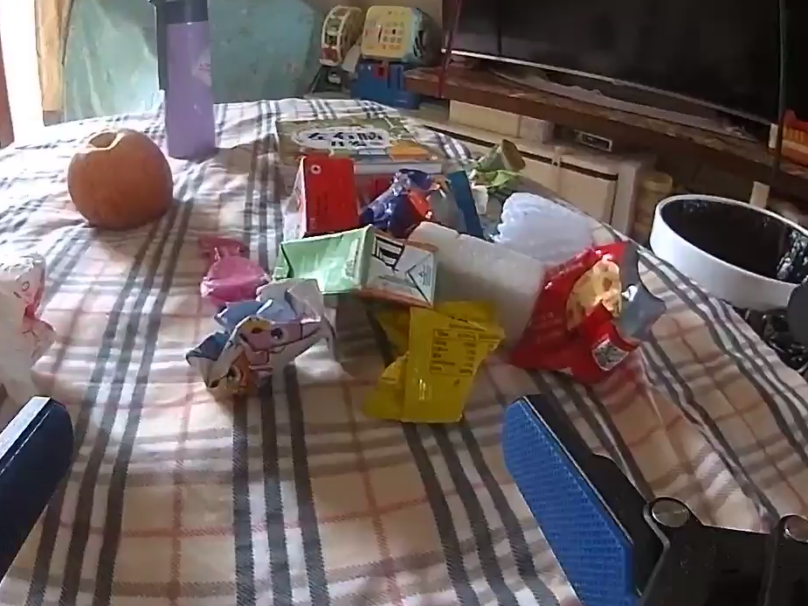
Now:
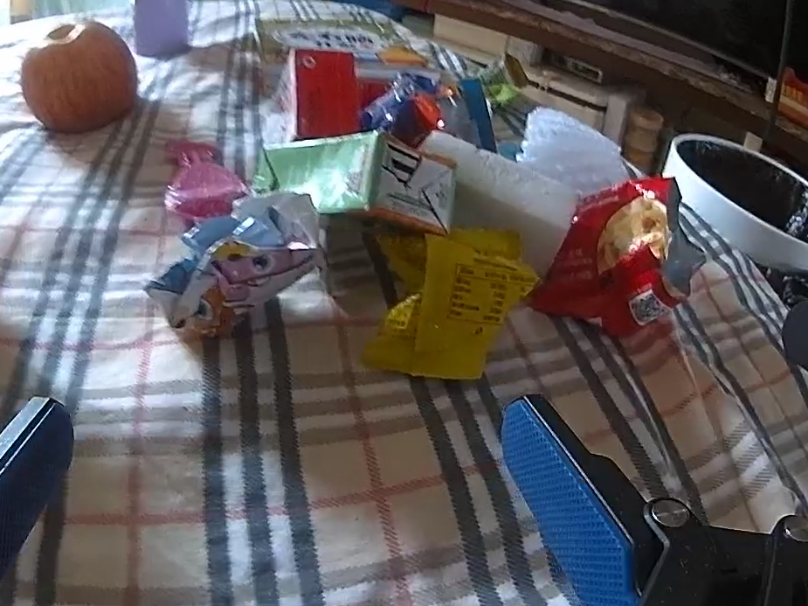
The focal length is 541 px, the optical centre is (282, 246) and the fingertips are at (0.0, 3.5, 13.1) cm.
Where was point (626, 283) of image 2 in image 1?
[589, 336]
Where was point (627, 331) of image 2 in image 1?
[597, 378]
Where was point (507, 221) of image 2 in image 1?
[484, 293]
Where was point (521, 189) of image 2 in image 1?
[496, 265]
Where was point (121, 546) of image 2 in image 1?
[166, 552]
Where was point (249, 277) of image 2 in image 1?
[269, 346]
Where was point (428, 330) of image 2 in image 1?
[414, 384]
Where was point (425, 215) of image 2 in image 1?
[411, 292]
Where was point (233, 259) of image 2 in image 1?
[256, 332]
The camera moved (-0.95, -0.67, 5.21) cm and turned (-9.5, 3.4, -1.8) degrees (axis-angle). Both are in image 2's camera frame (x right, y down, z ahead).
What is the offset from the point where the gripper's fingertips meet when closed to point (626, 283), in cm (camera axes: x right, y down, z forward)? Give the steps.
Same point in image 1: (589, 336)
Lens distortion: too large to triangulate
Depth ≈ 19.5 cm
Right of the camera ≈ 14.6 cm
Down from the camera ≈ 1.6 cm
From the fingertips = (right, down, depth) − fingertips = (14.6, 1.6, 19.5) − (0.0, 3.5, 13.1) = (14.6, -1.9, 6.4) cm
Would the fingertips close on that exact spot? no
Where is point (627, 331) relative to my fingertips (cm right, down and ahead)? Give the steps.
Same point in image 1: (597, 378)
Lens distortion: too large to triangulate
Depth ≈ 20.6 cm
Right of the camera ≈ 15.6 cm
Down from the camera ≈ 3.8 cm
From the fingertips = (right, down, depth) − fingertips = (15.6, 3.8, 20.6) − (0.0, 3.5, 13.1) = (15.6, 0.3, 7.5) cm
Would the fingertips close on that exact spot? no
